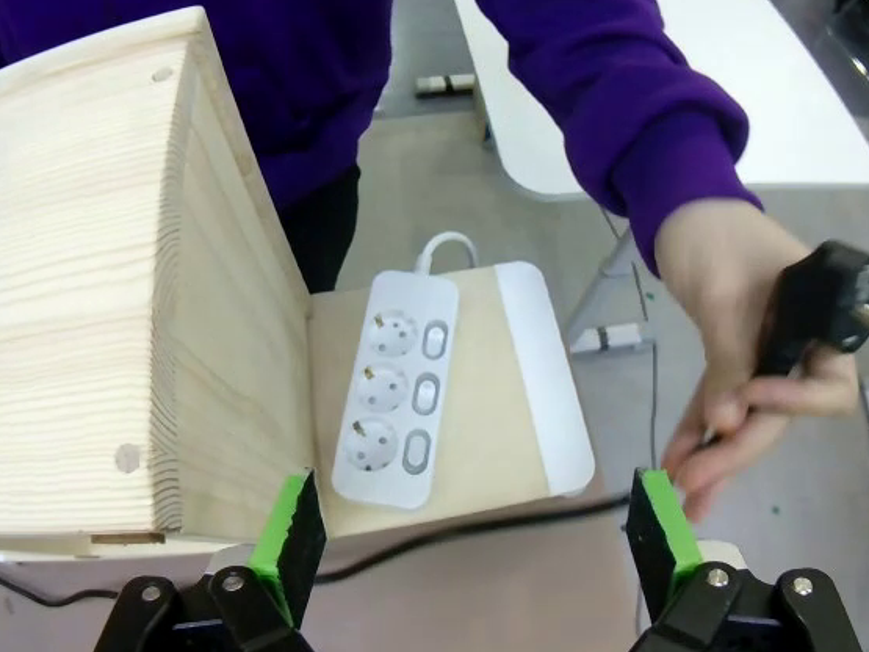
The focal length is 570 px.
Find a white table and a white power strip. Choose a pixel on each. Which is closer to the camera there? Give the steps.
White table: pixel (761, 85), depth ≈ 69.8 cm
White power strip: pixel (398, 386), depth ≈ 40.3 cm
Comparison: 40.3 < 69.8
Answer: white power strip
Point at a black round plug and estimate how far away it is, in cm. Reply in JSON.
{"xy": [825, 306], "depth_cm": 19.1}
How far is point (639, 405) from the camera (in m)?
1.406
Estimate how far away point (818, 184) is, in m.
0.639
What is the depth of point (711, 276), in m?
0.240
